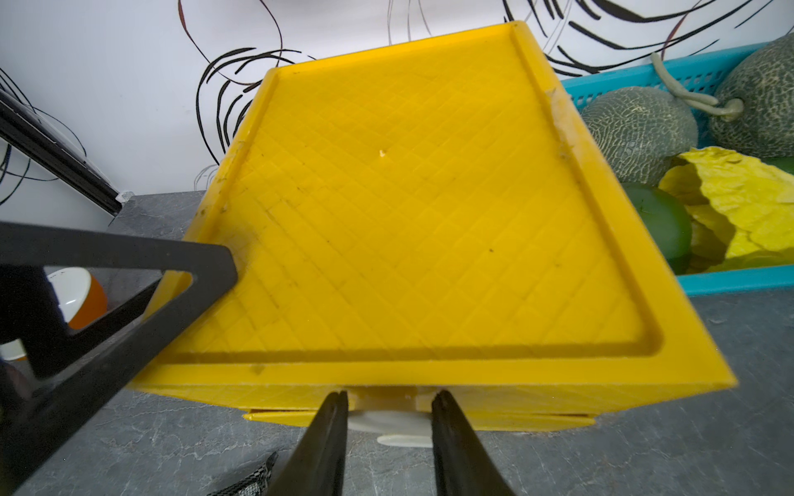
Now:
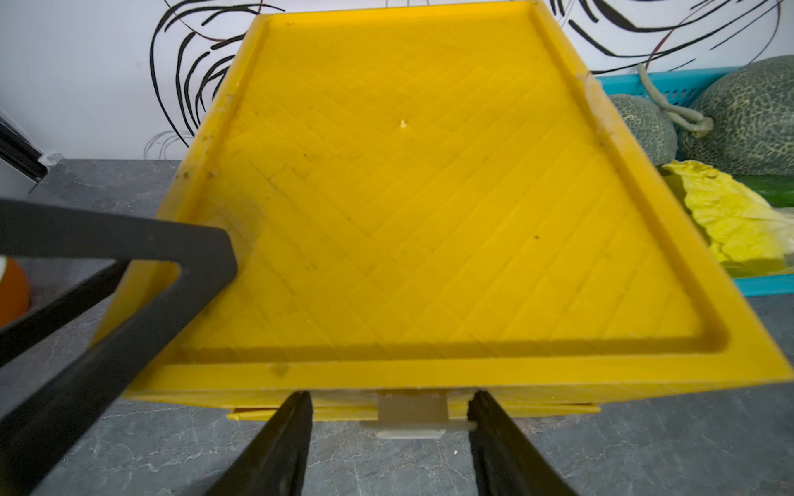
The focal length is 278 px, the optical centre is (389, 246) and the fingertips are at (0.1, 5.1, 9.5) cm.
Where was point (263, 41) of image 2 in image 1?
[272, 91]
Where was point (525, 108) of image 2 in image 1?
[495, 128]
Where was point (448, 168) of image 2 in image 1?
[418, 190]
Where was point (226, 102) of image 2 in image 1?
[238, 148]
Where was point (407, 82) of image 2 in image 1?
[390, 114]
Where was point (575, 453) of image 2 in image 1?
[596, 460]
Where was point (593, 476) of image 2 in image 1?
[617, 485]
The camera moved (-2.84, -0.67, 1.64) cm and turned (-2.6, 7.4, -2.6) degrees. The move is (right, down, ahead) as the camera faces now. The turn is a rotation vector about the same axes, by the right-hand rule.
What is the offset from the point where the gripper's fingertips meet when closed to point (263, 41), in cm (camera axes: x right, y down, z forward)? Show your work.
Same point in image 1: (272, 91)
Lens distortion: small
Without the rotation = (272, 91) rotated by (2.6, -7.4, 2.6) degrees = (231, 56)
Parallax in x = 231 - 263 = -32 px
Pixels from centre = 231 - 389 = -158 px
Depth = (focal length * move right - pixels from centre * move ahead) / parallax = (278 * (-2.84) - (-158) * 1.64) / (-32) = (-789.52 - (-259.12)) / (-32) = -530.4 / (-32) = 16.6 cm
Right of the camera ~ -7.5 cm
Down from the camera ~ -11.5 cm
From the fingertips = (right, down, depth) - fingertips = (-7.5, -11.5, 16.6) - (0.1, 5.1, 9.5) = (-7.6, -16.6, 7.1) cm
Between the fingers? no
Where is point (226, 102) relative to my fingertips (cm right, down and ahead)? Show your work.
Same point in image 1: (238, 148)
Lens distortion: small
Without the rotation = (238, 148) rotated by (2.6, -7.4, 2.6) degrees = (190, 116)
Parallax in x = 190 - 226 = -36 px
Pixels from centre = 190 - 389 = -199 px
Depth = (focal length * move right - pixels from centre * move ahead) / parallax = (278 * (-2.84) - (-199) * 1.64) / (-36) = (-789.52 - (-326.36)) / (-36) = -463.16 / (-36) = 12.9 cm
Right of the camera ~ -7.6 cm
Down from the camera ~ -6.3 cm
From the fingertips = (right, down, depth) - fingertips = (-7.6, -6.3, 12.9) - (0.1, 5.1, 9.5) = (-7.7, -11.4, 3.4) cm
Between the fingers? no
